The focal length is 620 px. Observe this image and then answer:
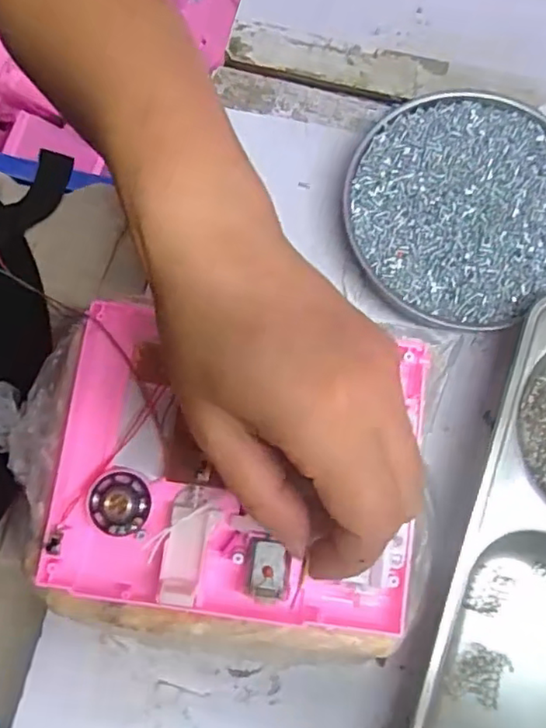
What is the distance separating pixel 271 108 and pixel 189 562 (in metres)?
0.260

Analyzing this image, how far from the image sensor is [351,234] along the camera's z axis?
1.102 ft

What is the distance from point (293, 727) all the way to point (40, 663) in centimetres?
12.8

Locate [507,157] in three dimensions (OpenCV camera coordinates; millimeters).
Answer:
(131, -116, 341)

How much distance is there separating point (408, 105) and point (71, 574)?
0.978ft

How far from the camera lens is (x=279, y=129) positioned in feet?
1.195

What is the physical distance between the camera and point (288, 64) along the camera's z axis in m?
0.363

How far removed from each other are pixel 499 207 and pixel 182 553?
0.806ft

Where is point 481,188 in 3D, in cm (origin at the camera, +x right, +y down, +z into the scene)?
(11.6, -9.8, 34.0)

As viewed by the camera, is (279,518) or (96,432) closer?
(279,518)

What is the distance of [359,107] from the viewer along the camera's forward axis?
36.3 centimetres

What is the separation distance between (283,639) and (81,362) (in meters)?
0.158

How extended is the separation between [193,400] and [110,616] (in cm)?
12.7

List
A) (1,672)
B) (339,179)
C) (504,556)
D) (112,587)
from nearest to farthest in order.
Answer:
1. (112,587)
2. (504,556)
3. (339,179)
4. (1,672)

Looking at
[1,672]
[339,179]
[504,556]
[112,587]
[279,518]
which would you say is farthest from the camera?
[1,672]

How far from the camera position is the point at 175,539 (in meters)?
0.280

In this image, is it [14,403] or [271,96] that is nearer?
[14,403]

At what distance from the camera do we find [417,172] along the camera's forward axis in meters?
0.338

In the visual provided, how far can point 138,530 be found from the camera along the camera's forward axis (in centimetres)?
28.4

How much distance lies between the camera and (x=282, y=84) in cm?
36.7

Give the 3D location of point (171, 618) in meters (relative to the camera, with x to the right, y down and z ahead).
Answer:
(-0.044, 0.111, 0.273)

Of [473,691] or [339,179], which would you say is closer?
[473,691]

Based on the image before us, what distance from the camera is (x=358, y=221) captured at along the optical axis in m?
0.337
